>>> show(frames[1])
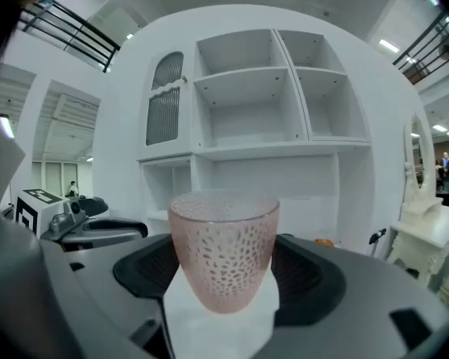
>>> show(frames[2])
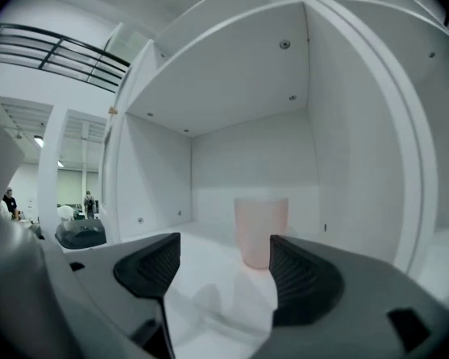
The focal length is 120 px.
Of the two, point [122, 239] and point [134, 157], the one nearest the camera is point [122, 239].
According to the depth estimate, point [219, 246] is 20.9 cm from the camera.
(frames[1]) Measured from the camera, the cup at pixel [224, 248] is 5.1 cm away.
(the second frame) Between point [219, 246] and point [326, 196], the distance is 22.3 cm.
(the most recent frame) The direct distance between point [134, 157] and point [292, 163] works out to 37.2 cm.
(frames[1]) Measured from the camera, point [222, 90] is 49.6 cm away.
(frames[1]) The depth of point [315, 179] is 55.1 cm.
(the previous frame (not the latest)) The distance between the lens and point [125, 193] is 78.0 cm.
